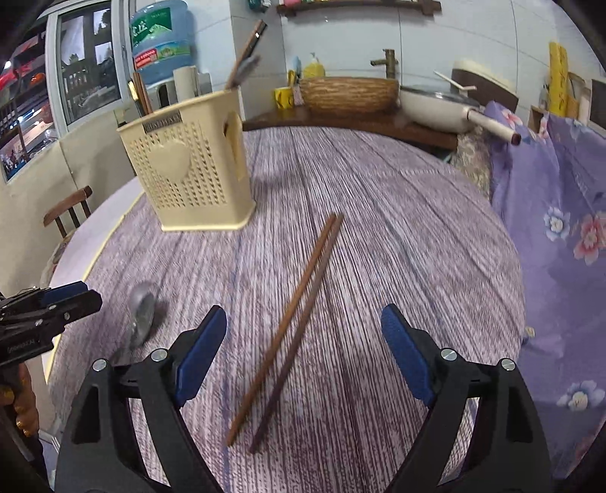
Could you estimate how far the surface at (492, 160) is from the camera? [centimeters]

Around 47.0 centimeters

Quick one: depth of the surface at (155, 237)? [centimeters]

Around 27.5 centimeters

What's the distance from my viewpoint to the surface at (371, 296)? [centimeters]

Around 18.4 centimeters

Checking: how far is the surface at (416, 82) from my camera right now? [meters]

Around 0.788 meters

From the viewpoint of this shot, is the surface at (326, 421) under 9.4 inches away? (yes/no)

Yes

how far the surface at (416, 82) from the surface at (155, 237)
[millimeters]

Around 1151 millimeters

